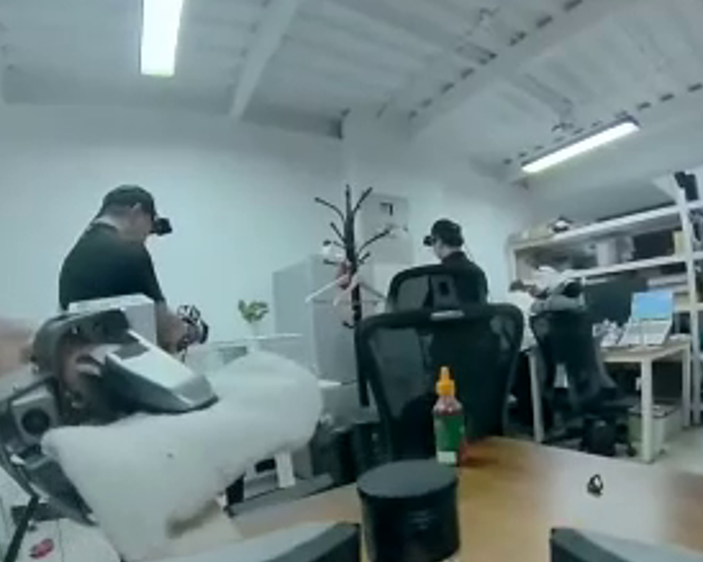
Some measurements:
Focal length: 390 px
Let me know the depth of the cloth at 180,450. In centimetres, please. No need to be exact. Answer: 18 centimetres
For this image, determine the depth of the spot at pixel 437,157. In centimetres, please. No need to be exact. Answer: 394 centimetres
am i right that the spot at pixel 242,306 is further from camera than the spot at pixel 529,191 Answer: no
Is the camera closer to the spot at pixel 373,191 than to the spot at pixel 504,224? Answer: yes
What distance separates the spot at pixel 337,501 from the camera (centimetres)? No need to be exact. Answer: 56 centimetres
